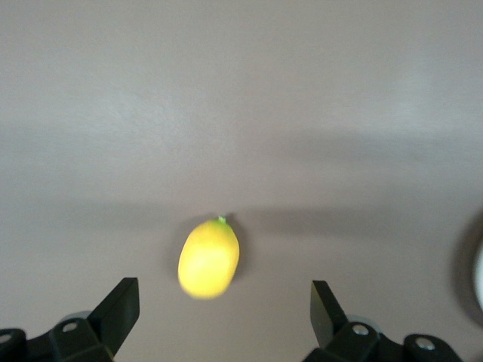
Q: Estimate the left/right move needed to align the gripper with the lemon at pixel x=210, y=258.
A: 25 mm to the left
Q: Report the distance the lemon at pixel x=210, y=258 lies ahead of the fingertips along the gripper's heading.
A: 135 mm
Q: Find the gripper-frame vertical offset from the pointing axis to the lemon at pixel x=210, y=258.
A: 26 mm down
